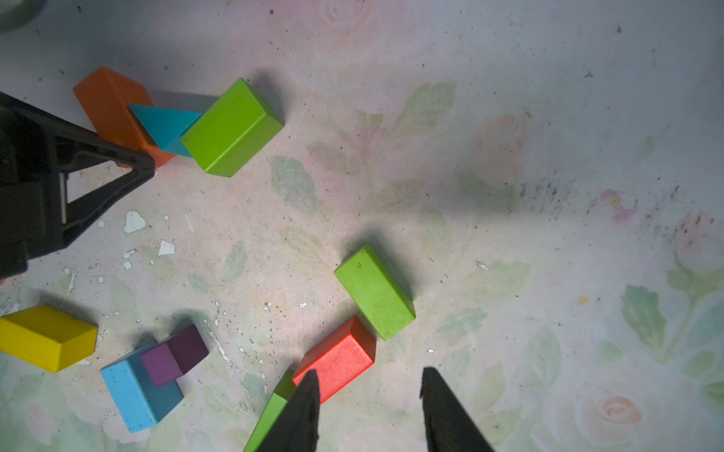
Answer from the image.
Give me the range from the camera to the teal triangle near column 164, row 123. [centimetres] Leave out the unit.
18.2
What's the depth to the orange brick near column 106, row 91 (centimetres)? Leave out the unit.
17.7
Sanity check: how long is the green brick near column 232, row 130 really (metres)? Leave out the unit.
0.063
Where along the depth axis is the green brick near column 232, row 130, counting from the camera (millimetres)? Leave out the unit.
178
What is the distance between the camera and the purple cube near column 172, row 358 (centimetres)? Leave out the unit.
20.2
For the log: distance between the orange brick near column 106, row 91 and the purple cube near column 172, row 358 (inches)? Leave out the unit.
7.4
